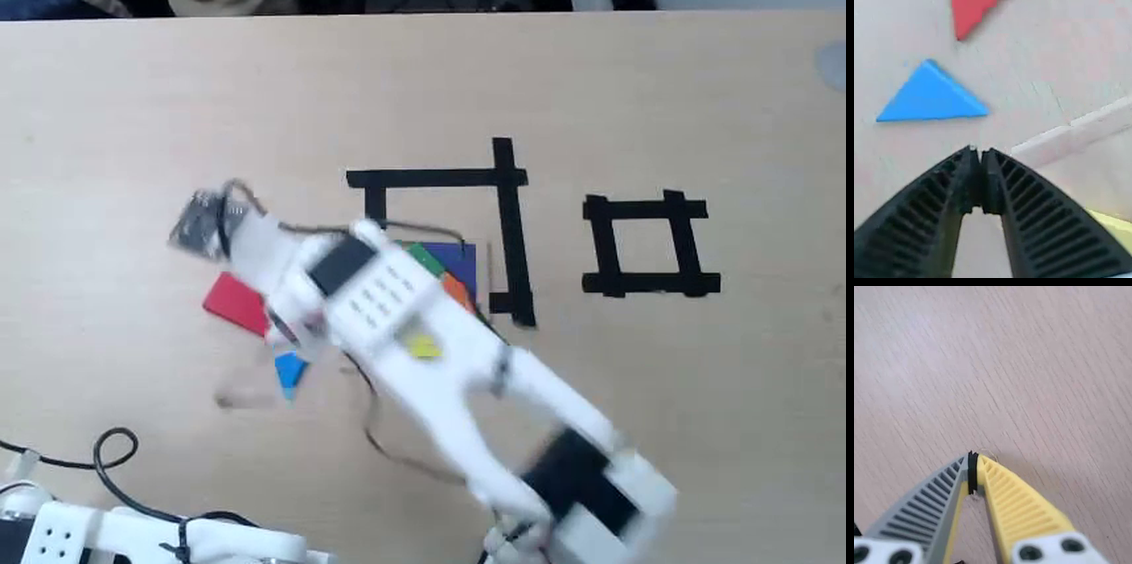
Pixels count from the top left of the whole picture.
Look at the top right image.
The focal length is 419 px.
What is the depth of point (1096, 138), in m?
0.193
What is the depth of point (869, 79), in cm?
18.1
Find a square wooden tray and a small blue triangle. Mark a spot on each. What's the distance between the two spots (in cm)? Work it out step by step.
Square wooden tray: at (1123, 112), depth ~ 19.1 cm
Small blue triangle: at (933, 95), depth ~ 17.8 cm
Gap across the image ~ 8.4 cm
Depth gap = 19.1 - 17.8 = 1.3 cm
Straight-line distance = sqrt(gap across the image**2 + depth gap**2) = sqrt(8.4**2 + 1.3**2) = 8.5 cm
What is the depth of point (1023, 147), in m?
0.190
